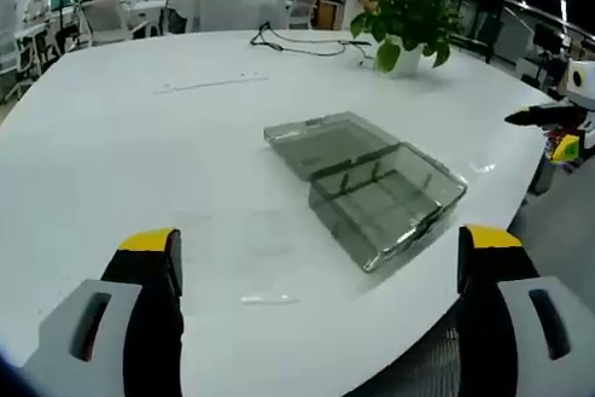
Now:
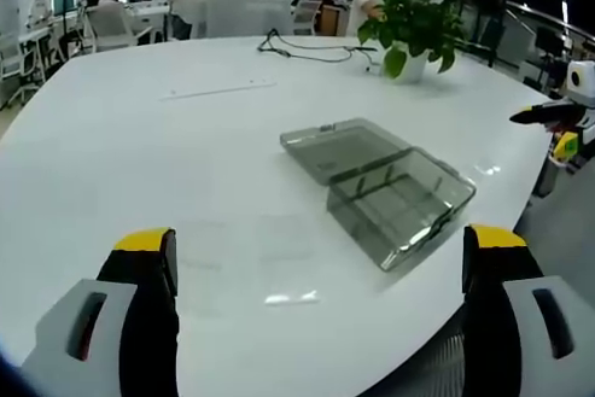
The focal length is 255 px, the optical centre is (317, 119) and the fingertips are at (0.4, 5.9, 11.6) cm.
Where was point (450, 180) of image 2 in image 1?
[440, 177]
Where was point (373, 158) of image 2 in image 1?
[359, 153]
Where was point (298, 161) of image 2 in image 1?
[281, 156]
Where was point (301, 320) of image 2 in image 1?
[283, 320]
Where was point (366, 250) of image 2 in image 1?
[347, 250]
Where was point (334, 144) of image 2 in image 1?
[320, 138]
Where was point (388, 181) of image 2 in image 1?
[374, 177]
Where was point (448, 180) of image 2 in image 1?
[438, 177]
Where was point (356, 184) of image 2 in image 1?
[340, 180]
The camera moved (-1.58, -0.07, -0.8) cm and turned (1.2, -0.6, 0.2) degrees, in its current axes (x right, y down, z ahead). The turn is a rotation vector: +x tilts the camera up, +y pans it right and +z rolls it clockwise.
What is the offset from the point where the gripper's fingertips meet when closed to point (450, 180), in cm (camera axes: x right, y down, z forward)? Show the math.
In image 1: (440, 177)
Lens distortion: too large to triangulate
Depth ≈ 30.2 cm
Right of the camera ≈ 17.9 cm
Down from the camera ≈ 8.2 cm
From the fingertips = (right, down, depth) - fingertips = (17.9, 8.2, 30.2) - (0.4, 5.9, 11.6) = (17.5, 2.3, 18.6) cm
If I closed now, would that point be between the fingertips? no
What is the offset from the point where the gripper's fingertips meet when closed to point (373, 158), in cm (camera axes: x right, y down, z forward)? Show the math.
In image 1: (359, 153)
Lens distortion: small
Corrected for the turn = (359, 153) rotated by (-1.2, 0.6, -0.2) degrees = (362, 158)
Shift in x = 362 - 373 = -11 px
Pixels from centre = 362 - 317 = 45 px
Depth = (focal length · move right - pixels from centre · move ahead) / shift = (255 · (-1.58) - 45 · (-0.8)) / (-11) = (-402.9 - (-36)) / (-11) = -366.9 / (-11) = 33.4 cm
Right of the camera ≈ 7.5 cm
Down from the camera ≈ 5.3 cm
From the fingertips = (right, down, depth) - fingertips = (7.5, 5.3, 33.4) - (0.4, 5.9, 11.6) = (7.1, -0.6, 21.8) cm
If I closed now, would that point be between the fingertips? no
